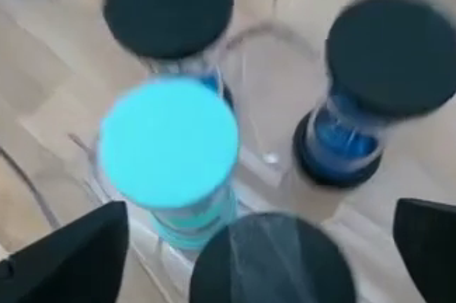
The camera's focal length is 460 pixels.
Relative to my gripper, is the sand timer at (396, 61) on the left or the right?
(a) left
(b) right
b
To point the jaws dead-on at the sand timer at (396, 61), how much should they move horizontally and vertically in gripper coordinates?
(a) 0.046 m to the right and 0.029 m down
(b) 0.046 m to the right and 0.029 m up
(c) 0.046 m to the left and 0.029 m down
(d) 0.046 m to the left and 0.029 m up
b
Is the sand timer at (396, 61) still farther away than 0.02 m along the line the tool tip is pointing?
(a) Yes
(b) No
a
